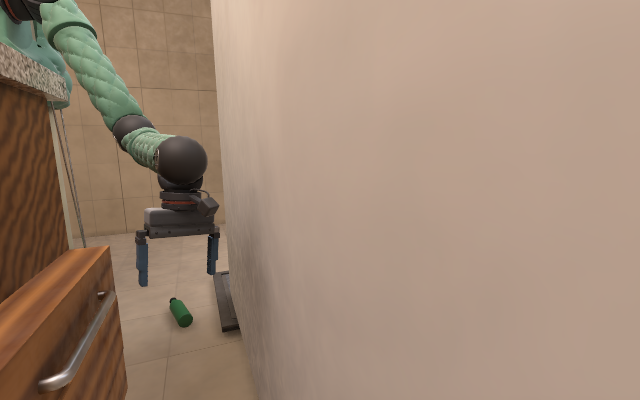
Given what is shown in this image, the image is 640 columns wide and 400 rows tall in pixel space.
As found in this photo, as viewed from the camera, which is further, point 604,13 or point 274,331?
point 274,331

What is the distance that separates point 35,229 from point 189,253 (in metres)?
1.521

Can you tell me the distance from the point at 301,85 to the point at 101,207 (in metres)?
2.911

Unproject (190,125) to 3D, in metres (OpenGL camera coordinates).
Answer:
(-1.130, 0.650, -2.791)

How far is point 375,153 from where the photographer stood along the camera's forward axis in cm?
21.1

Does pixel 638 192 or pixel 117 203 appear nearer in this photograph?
pixel 638 192

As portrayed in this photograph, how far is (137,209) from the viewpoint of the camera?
8.962 feet

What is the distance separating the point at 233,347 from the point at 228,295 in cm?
34.7

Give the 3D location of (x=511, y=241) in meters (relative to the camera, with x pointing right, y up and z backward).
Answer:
(0.074, -0.016, -0.124)

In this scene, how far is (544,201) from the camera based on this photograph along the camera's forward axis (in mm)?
111

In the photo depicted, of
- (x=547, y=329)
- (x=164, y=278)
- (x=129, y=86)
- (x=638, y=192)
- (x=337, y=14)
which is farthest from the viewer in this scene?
(x=129, y=86)

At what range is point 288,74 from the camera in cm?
37.6

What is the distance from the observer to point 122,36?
8.274ft

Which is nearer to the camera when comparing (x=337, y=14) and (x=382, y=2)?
(x=382, y=2)

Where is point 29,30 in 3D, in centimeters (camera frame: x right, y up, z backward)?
(-99.0, 57.8, -109.0)

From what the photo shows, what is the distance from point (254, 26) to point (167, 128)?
252.1 cm

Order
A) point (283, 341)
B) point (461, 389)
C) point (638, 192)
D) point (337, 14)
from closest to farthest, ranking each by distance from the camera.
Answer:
point (638, 192)
point (461, 389)
point (337, 14)
point (283, 341)

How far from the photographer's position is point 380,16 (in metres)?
0.194

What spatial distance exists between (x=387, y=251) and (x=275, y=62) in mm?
325

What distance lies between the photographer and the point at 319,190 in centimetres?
31.1

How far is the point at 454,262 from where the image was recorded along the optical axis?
0.153 meters

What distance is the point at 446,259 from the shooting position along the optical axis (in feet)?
0.517

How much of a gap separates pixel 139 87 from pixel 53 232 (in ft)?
7.375
